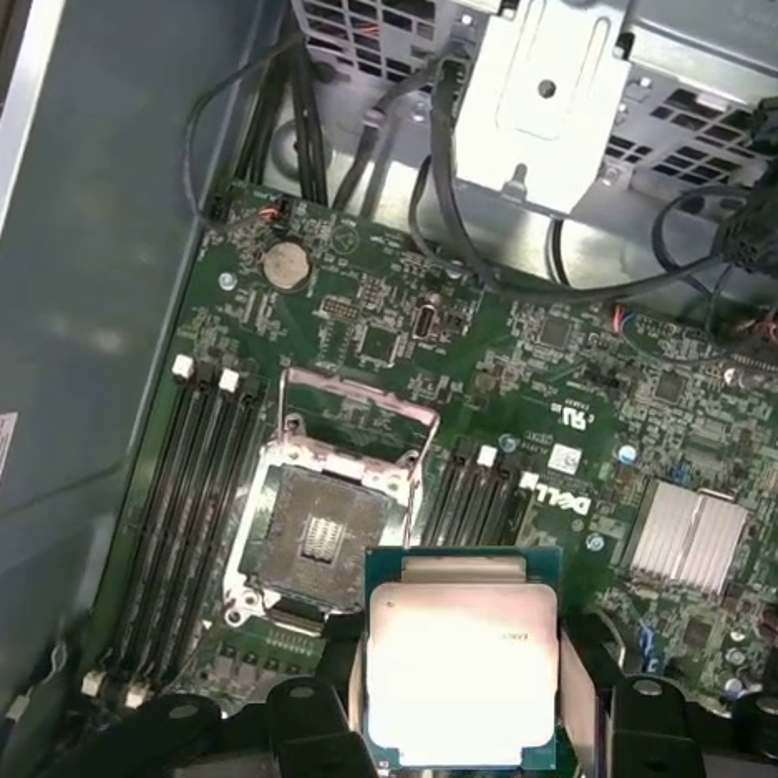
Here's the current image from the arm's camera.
Is the green motherboard at column 569, row 430's pixel x-coordinate less than half the image width?
no
For the longest reach from an image edge to the silver heatsink, should the arm enter from the right or left edge?
left
On a centred gripper, which side is a bumper pad against the silver heatsink least needed, left or right?
left
